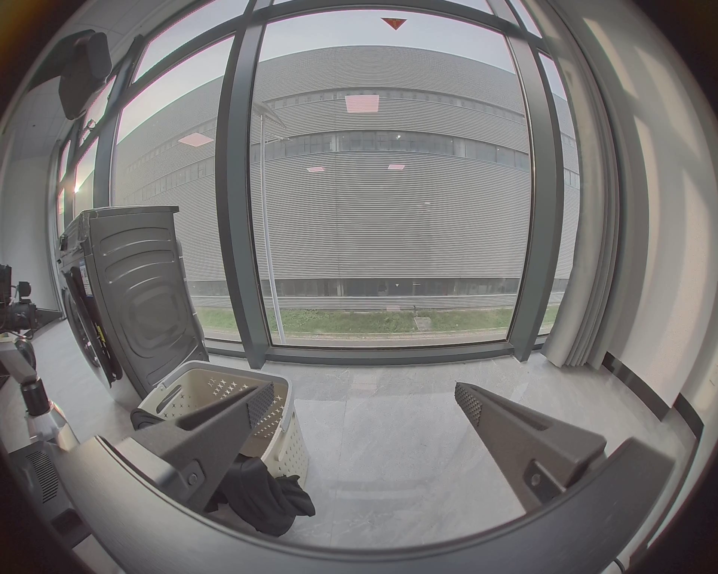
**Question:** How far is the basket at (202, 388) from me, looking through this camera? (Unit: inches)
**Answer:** 17.9 inches

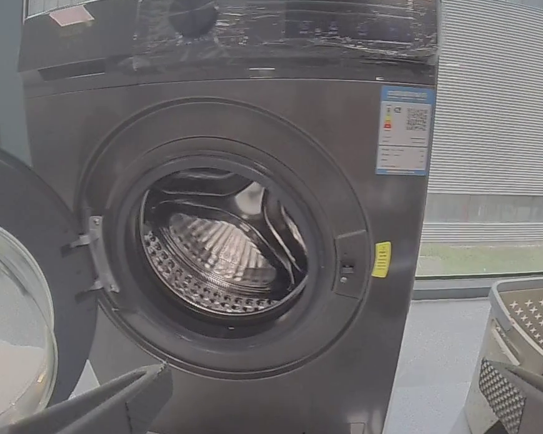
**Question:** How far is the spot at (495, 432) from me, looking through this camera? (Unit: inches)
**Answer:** 16.5 inches

